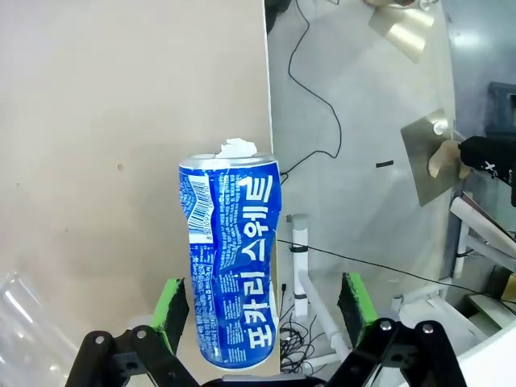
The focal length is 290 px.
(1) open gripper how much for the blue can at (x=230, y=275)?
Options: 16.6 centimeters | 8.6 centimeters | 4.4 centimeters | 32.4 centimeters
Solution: 4.4 centimeters
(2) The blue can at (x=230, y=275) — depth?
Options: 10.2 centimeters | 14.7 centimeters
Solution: 14.7 centimeters
